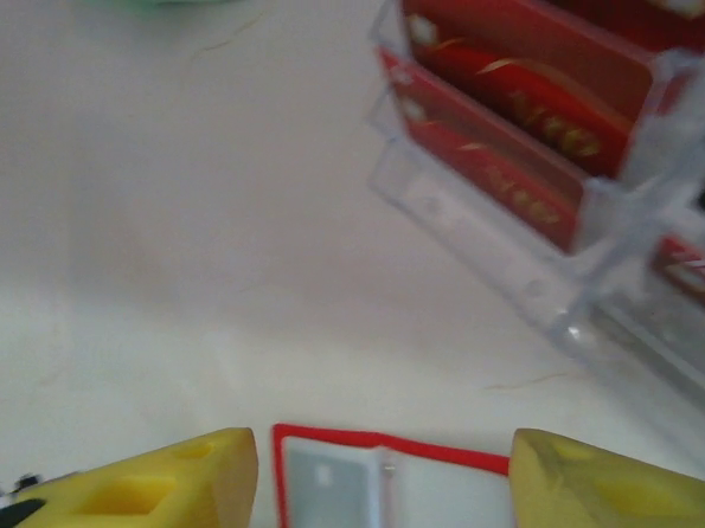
Q: For the fingertips to meet the cards near x=510, y=82, what sideways, vertical and forward/back shift is required? Measure in cm.
A: right 3.5; up 6.5; forward 7.1
Q: How far is it from the fingertips to the holder near x=390, y=503? Measure in cm. Number only.
A: 16.4
